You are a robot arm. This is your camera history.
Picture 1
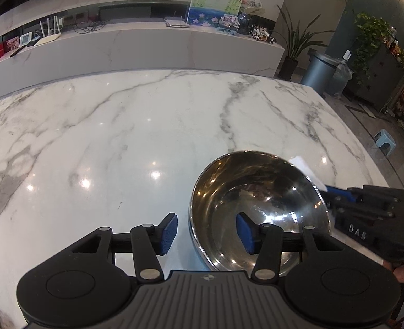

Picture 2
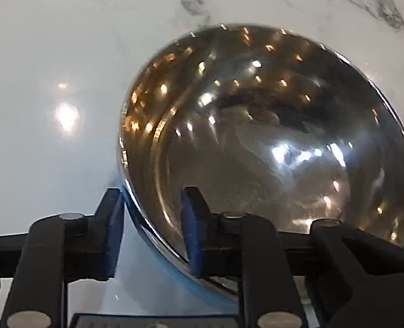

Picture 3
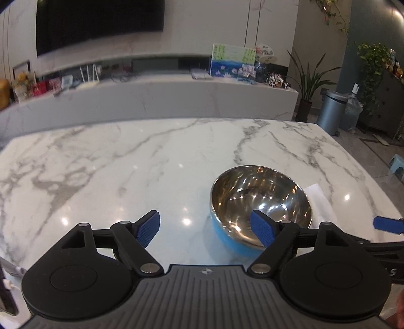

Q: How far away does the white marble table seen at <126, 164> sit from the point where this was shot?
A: 35.0 centimeters.
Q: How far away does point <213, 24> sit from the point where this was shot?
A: 121.3 centimeters.
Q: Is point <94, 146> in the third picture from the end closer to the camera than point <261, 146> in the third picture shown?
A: Yep.
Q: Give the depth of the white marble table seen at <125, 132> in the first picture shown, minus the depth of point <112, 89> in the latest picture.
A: -92.9 centimeters.
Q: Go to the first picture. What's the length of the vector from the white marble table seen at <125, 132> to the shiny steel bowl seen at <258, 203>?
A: 20.2 centimeters.
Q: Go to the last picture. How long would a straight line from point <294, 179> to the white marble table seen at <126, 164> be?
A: 34.0 centimeters.
